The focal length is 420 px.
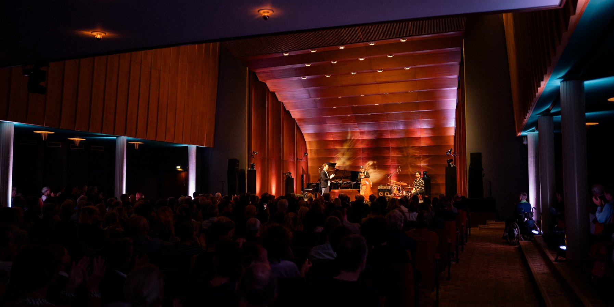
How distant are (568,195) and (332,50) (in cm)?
1246

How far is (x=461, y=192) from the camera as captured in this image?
1734 centimetres

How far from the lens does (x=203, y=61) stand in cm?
1667

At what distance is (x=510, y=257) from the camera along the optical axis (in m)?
8.46

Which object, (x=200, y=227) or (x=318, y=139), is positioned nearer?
(x=200, y=227)

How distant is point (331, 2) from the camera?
4.20m

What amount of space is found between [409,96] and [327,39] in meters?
6.86

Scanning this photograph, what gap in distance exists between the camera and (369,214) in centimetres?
731

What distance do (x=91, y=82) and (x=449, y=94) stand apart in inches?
612

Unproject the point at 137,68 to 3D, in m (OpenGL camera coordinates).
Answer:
(-5.37, 2.69, -13.40)

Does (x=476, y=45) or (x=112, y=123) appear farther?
(x=476, y=45)

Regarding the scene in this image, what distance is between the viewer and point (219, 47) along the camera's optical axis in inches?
711

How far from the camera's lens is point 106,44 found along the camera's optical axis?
18.2 ft

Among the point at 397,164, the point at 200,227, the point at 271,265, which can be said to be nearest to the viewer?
the point at 271,265

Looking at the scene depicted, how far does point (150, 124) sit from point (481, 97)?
37.9 ft

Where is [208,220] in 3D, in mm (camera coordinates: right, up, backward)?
(-1376, -934, -5930)

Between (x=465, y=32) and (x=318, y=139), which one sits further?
(x=318, y=139)

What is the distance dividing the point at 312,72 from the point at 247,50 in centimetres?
322

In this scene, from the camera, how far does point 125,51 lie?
596cm

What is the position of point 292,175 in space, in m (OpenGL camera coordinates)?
(-0.78, -1.22, -23.30)

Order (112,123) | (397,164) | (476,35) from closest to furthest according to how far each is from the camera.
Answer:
(112,123) → (476,35) → (397,164)

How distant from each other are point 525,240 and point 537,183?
2.38m

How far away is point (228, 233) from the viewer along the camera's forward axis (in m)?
4.27
